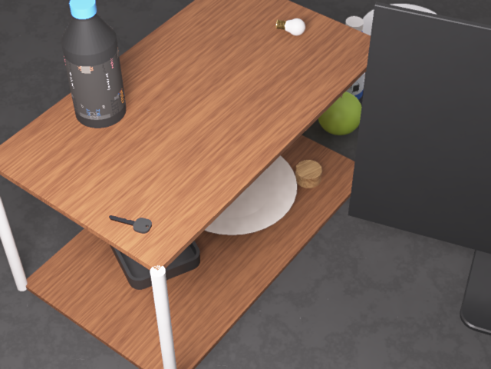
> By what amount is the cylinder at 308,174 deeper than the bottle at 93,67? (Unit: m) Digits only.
0.34
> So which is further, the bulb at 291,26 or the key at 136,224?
bulb
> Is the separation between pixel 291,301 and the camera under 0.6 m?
no
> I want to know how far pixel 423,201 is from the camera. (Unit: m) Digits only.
1.19
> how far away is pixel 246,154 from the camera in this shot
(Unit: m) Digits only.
1.08
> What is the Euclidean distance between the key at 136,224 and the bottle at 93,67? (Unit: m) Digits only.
0.20
